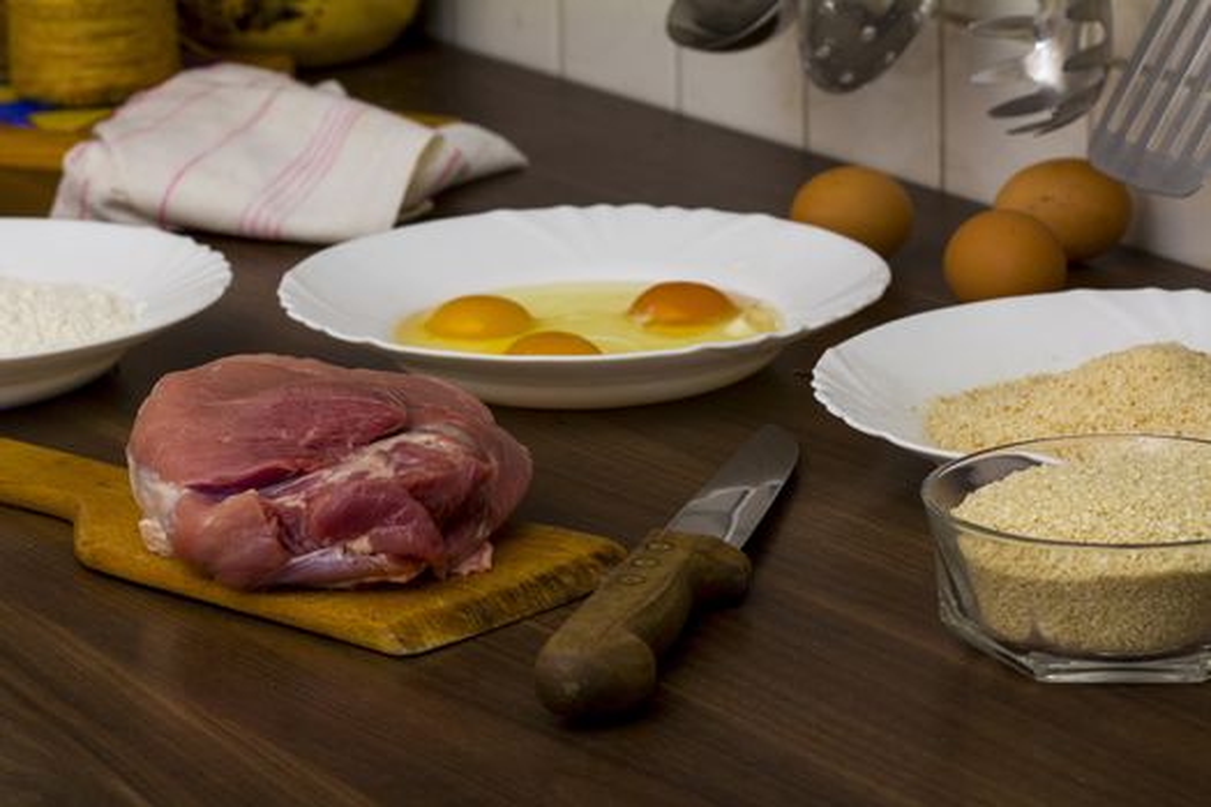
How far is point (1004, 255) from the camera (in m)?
1.404
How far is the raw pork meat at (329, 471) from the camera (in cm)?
115.0
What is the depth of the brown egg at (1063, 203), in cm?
146.0
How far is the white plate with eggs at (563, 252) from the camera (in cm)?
139.6
